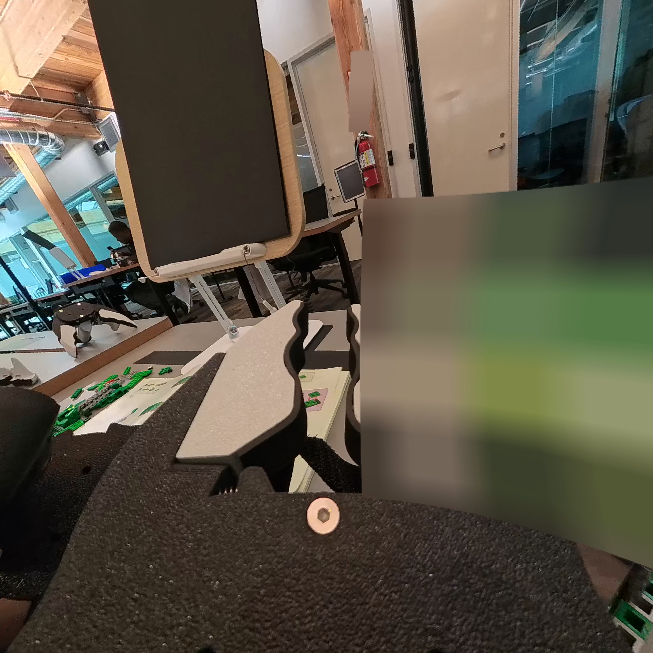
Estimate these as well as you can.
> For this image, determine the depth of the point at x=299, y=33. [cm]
approx. 299.2 cm
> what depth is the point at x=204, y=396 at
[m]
approx. 0.077 m
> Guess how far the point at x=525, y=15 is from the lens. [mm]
approx. 2416 mm
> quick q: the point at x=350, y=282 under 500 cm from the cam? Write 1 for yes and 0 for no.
1
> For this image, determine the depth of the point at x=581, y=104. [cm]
approx. 252.6 cm
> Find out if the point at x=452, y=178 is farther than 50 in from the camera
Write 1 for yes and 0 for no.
1
